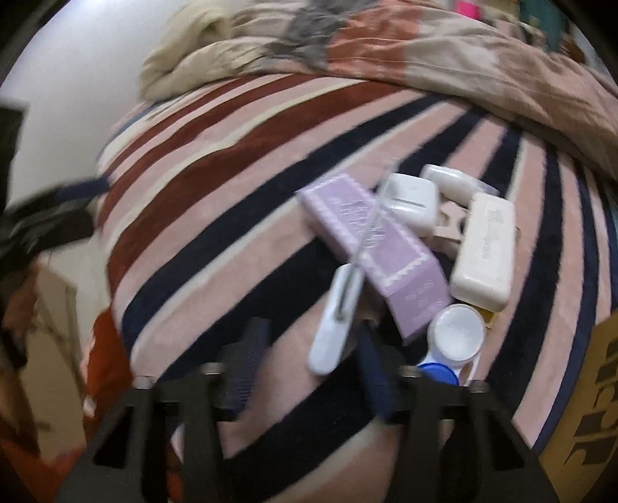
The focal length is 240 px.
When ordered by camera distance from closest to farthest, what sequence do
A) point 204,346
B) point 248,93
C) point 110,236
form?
point 204,346 < point 110,236 < point 248,93

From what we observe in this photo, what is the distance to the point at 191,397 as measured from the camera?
58 mm

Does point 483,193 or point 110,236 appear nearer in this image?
point 483,193

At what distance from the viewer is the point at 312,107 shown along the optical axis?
0.895 feet

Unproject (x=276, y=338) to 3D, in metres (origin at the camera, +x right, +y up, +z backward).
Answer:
(-0.018, -0.047, -0.123)

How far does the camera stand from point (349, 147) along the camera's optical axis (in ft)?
0.685

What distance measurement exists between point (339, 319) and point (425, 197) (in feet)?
0.342

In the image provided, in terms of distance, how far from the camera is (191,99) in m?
0.412

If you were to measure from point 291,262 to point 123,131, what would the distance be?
68.5 cm

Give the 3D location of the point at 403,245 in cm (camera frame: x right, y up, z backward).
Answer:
(4.7, 0.3, -11.3)

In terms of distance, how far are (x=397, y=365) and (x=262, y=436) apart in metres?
0.078

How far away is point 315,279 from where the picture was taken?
0.140 metres

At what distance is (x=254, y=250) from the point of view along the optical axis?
157 millimetres

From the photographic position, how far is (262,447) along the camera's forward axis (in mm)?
90

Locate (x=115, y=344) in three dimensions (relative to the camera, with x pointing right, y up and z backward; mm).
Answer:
(-153, -71, -131)

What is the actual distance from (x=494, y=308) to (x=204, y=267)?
17.6 centimetres

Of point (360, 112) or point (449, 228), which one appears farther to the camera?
point (360, 112)

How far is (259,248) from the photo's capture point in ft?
0.515

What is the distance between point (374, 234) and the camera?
119 millimetres

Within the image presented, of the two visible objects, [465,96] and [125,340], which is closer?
[125,340]

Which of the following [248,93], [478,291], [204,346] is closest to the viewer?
[478,291]

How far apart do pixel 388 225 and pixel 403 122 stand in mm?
187

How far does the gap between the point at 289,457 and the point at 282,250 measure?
123 millimetres
